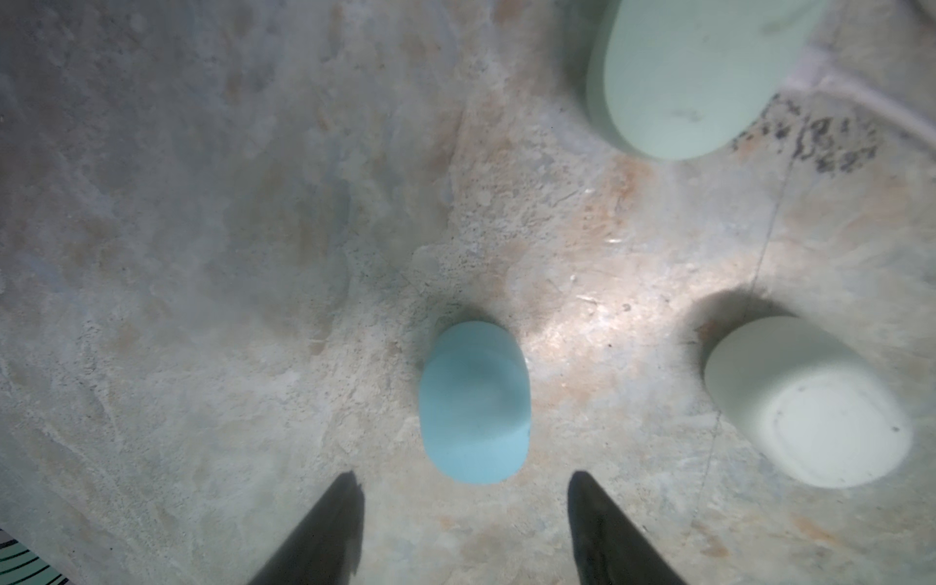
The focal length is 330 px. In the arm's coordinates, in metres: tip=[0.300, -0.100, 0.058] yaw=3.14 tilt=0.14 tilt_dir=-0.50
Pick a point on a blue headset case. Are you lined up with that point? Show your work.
Blue headset case: pixel (474, 404)
Where the gripper would land: (470, 419)
Offset right in the picture ≈ 0.001 m
Offset up in the picture ≈ 0.007 m
Picture right, in the arm's axes = (cos(yaw), sin(yaw)) = (cos(3.14), sin(3.14)) = (-1.000, 0.002)
Picture up, in the arm's axes = (-sin(yaw), cos(yaw)) = (-0.002, -1.000)
Move = offset right × picture right + offset up × picture up = 0.001 × (-1.000, 0.002) + 0.007 × (-0.002, -1.000) = (-0.001, -0.007) m
Goal = tip + move = (0.300, -0.100) + (-0.001, -0.007) = (0.299, -0.107) m
Distance to move = √((-0.001)² + (-0.007)²) = 0.007 m
Lined up (within 0.02 m)? 0.007 < 0.02, so yes
